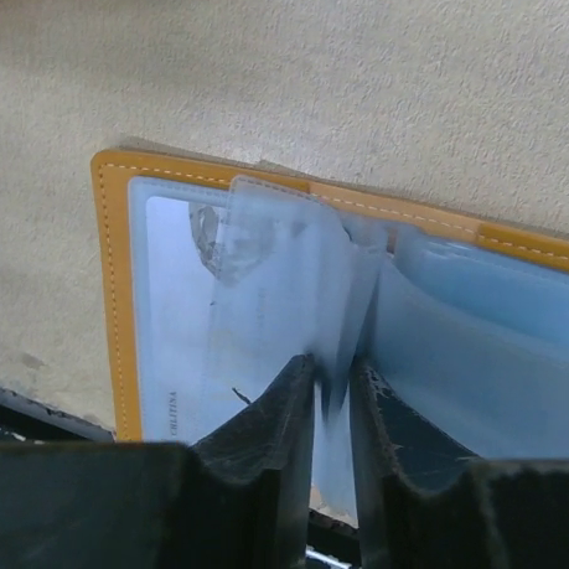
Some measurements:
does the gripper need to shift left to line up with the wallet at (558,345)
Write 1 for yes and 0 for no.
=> 0
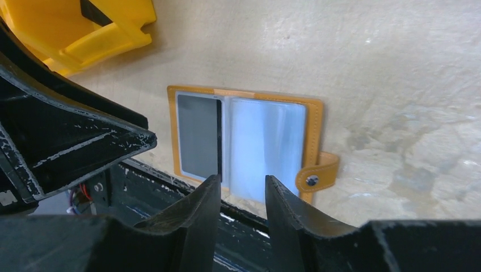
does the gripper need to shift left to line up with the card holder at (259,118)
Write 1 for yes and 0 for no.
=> 0
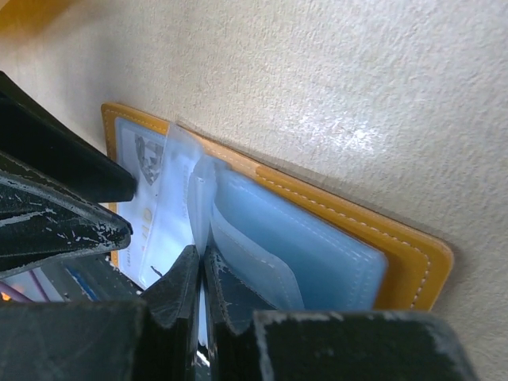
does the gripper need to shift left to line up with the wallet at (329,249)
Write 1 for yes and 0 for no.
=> 0
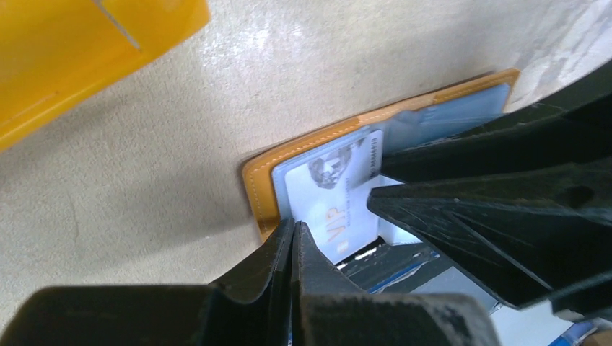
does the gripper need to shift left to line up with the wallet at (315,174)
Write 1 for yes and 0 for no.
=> 0
